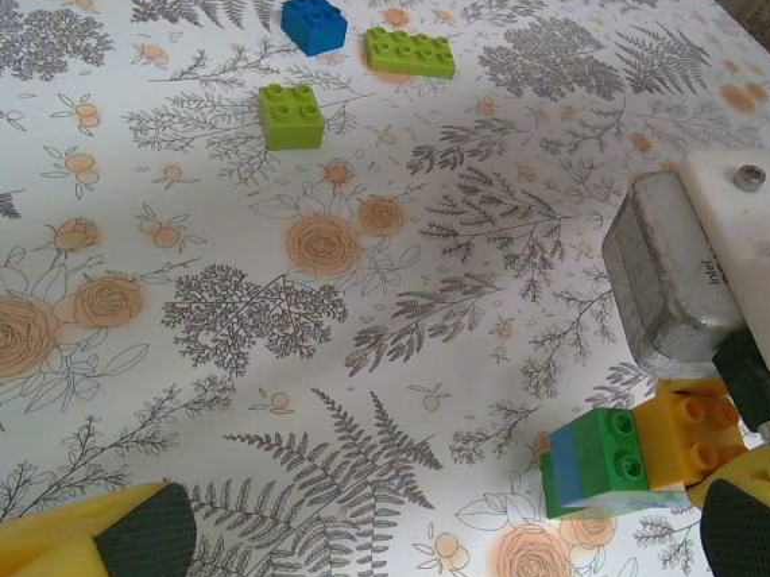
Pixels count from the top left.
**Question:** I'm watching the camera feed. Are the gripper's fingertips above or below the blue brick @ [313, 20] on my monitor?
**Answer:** In the photo, the gripper's fingertips are below the blue brick @ [313, 20].

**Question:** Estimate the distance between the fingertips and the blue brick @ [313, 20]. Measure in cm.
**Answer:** The fingertips are 34.4 centimetres from the blue brick @ [313, 20].

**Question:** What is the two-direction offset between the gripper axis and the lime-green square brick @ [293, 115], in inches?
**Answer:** The sideways and vertical offset from the gripper's axis to the lime-green square brick @ [293, 115] is 3.3 inches to the left and 1.7 inches up.

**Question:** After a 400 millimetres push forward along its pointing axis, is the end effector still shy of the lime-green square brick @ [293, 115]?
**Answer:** nope

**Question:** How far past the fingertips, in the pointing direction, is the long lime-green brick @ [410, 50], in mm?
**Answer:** 346 millimetres.

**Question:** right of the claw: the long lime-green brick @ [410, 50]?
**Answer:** nope

